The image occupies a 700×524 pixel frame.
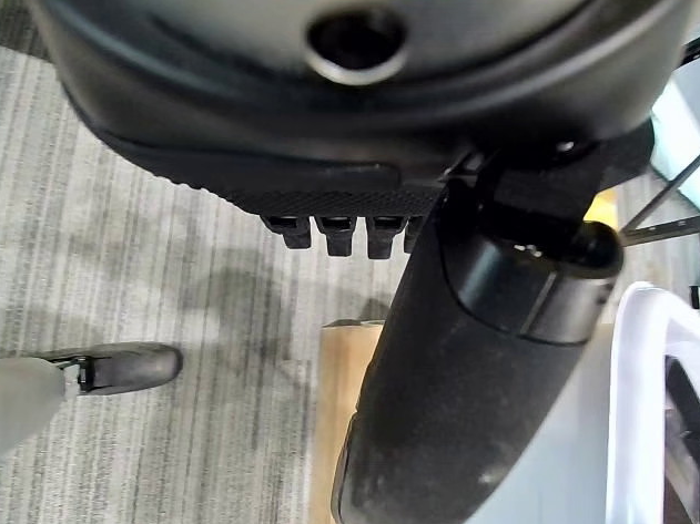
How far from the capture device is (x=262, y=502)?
519 mm

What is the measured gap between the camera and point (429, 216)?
0.07 m

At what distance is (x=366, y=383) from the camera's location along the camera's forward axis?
0.08 meters

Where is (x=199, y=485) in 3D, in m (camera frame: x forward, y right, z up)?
(0.492, -0.222, -0.331)

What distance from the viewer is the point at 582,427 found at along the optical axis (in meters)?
0.22

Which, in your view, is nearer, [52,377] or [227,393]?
[52,377]

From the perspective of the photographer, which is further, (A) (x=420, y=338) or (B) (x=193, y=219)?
(B) (x=193, y=219)

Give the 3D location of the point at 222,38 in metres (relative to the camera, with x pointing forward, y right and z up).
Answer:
(0.047, -0.017, 0.030)

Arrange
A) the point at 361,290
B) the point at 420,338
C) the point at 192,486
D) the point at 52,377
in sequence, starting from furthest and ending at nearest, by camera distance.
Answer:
the point at 361,290 → the point at 192,486 → the point at 52,377 → the point at 420,338

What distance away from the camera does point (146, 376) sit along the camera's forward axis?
18.64 inches

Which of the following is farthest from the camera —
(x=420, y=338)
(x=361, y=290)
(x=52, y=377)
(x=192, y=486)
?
(x=361, y=290)

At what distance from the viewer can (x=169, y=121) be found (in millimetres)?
56

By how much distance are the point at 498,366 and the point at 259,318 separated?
0.53m

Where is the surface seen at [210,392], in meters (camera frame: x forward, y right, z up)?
(0.513, -0.212, -0.200)

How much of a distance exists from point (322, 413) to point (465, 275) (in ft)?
1.86

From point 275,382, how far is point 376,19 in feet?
1.87

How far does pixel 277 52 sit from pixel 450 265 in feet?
0.14

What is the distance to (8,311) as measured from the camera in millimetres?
437

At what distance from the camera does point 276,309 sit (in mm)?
567

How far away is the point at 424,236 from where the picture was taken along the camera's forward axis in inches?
2.65

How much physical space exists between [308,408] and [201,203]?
381 millimetres

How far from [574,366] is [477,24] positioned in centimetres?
6.1

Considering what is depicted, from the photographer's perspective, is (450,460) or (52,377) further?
(52,377)
